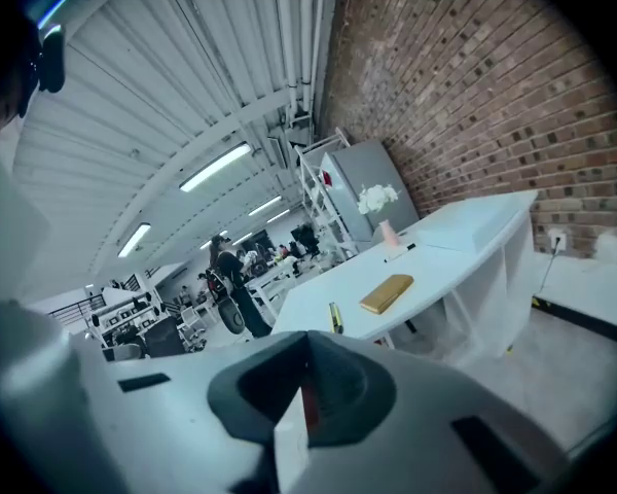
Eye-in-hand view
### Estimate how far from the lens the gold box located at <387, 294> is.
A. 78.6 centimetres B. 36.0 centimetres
B. 36.0 centimetres

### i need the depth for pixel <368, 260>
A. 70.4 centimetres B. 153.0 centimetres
A. 70.4 centimetres

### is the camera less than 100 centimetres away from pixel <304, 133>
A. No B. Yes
A. No

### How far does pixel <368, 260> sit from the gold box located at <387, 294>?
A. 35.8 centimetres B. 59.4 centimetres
A. 35.8 centimetres

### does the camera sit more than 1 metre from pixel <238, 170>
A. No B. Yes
B. Yes

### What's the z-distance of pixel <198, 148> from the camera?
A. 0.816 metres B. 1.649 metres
B. 1.649 metres

